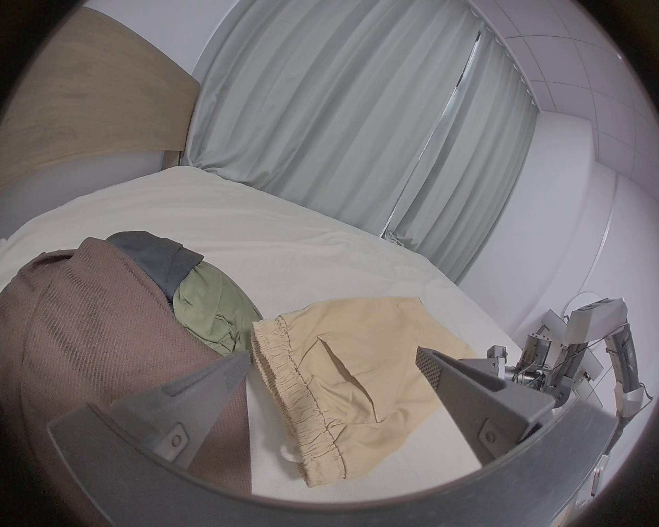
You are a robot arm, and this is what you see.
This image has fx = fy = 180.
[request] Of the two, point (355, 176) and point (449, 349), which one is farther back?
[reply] Point (355, 176)
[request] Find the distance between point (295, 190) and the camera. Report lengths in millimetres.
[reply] 1044mm
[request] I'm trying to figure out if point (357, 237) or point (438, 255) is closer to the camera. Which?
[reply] Point (357, 237)
